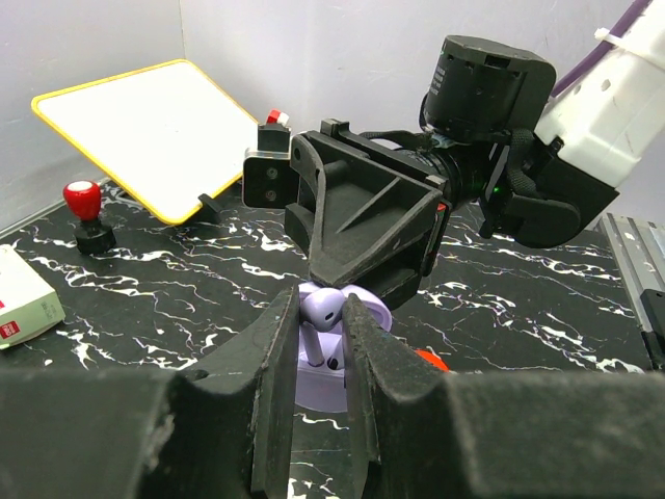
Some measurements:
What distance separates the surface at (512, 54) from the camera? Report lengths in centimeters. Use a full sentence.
The estimated depth of the surface at (512, 54) from the camera is 24.2 cm.
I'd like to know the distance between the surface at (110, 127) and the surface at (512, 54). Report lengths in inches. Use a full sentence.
Measured point to point, the surface at (110, 127) and the surface at (512, 54) are 17.8 in apart.
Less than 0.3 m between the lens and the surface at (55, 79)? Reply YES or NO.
NO
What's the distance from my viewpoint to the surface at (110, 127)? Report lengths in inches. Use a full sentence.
Measured from the camera, the surface at (110, 127) is 19.4 in away.
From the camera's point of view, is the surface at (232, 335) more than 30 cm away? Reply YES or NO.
YES
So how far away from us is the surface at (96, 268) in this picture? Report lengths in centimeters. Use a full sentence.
The range from the camera to the surface at (96, 268) is 44.0 cm.
